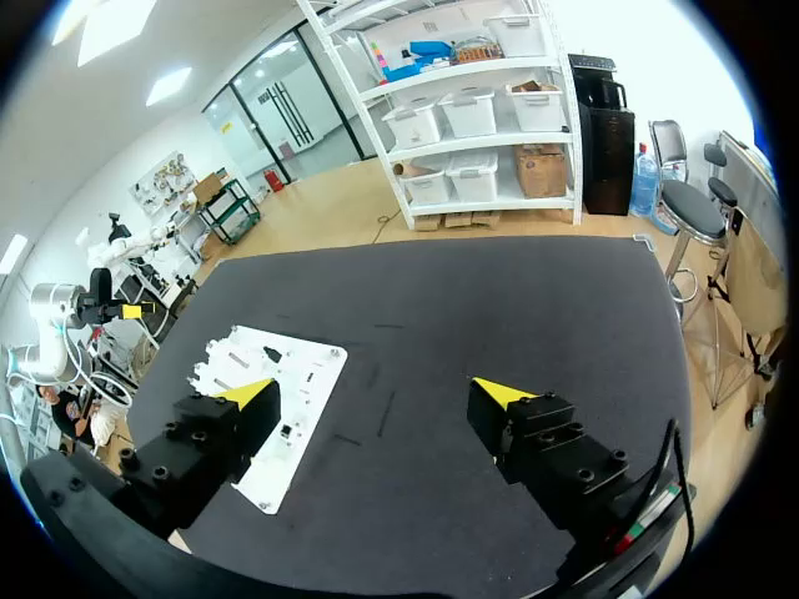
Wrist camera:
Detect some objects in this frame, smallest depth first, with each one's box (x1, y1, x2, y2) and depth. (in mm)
1. white plastic board: [190, 326, 347, 514], 349 mm
2. white plastic storage bin: [506, 85, 564, 132], 847 mm
3. white plastic storage bin: [439, 87, 497, 137], 1008 mm
4. white metal shelf: [387, 122, 574, 162], 1013 mm
5. cardboard box: [514, 144, 567, 198], 1092 mm
6. white plastic storage bin: [382, 97, 441, 150], 1148 mm
7. white plastic storage bin: [446, 149, 498, 202], 1256 mm
8. white metal shelf: [409, 172, 574, 216], 1317 mm
9. cardboard box: [472, 211, 501, 228], 1407 mm
10. white plastic storage bin: [400, 155, 456, 206], 1439 mm
11. cardboard box: [444, 212, 472, 228], 1551 mm
12. cardboard box: [414, 215, 441, 231], 1617 mm
13. cardboard box: [192, 173, 222, 206], 2565 mm

